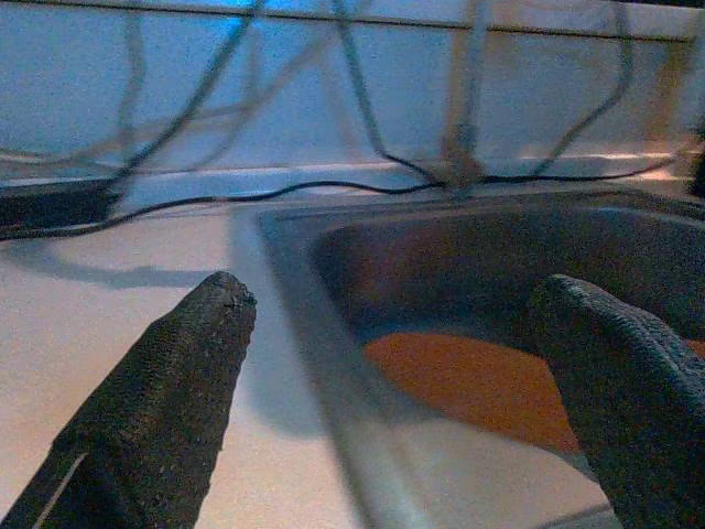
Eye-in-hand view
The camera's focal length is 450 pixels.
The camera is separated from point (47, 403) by 22.0 centimeters.
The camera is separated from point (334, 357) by 25.9 centimeters.
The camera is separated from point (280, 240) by 42.0 centimeters.
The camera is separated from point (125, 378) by 6.5 centimeters.
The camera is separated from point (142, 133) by 44.7 centimeters.
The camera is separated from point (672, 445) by 6.2 centimeters.
